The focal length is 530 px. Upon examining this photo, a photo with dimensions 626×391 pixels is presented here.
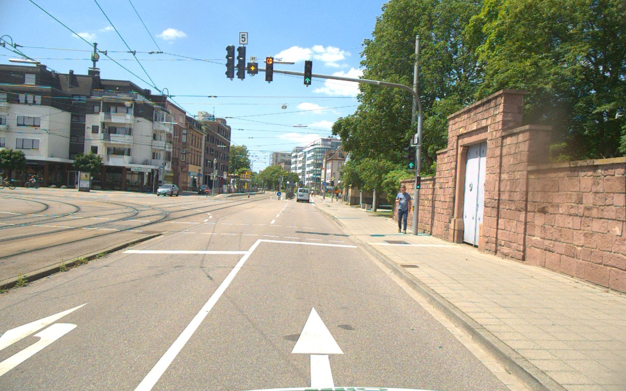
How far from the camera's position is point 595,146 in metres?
19.1

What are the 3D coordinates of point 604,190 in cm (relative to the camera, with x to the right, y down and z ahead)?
(467, -4, 858)

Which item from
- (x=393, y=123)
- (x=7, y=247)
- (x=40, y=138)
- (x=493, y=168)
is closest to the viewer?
(x=7, y=247)

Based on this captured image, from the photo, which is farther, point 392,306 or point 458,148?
point 458,148

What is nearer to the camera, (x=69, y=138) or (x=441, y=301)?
(x=441, y=301)

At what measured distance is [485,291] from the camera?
7.53 meters

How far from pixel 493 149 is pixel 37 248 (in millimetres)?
10798

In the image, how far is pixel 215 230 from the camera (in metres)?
17.4

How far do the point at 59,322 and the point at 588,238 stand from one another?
320 inches

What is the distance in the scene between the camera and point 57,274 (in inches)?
343

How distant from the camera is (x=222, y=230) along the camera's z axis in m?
17.6

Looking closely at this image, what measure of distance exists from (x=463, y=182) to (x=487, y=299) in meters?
9.84

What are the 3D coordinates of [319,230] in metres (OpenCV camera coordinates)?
(0.05, 1.37, 20.02)

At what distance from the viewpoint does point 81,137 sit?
245 feet

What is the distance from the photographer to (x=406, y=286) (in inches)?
334

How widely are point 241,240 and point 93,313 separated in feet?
26.6

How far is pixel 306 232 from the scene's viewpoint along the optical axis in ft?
60.8

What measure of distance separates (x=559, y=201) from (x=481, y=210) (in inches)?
197

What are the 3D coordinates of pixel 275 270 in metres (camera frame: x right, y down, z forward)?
(-0.77, 1.35, 9.53)

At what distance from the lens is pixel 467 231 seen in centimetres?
1610

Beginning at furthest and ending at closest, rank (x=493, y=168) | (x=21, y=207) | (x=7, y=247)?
(x=21, y=207) → (x=493, y=168) → (x=7, y=247)

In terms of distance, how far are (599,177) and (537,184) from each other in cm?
213

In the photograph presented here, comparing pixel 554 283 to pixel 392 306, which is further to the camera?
pixel 554 283
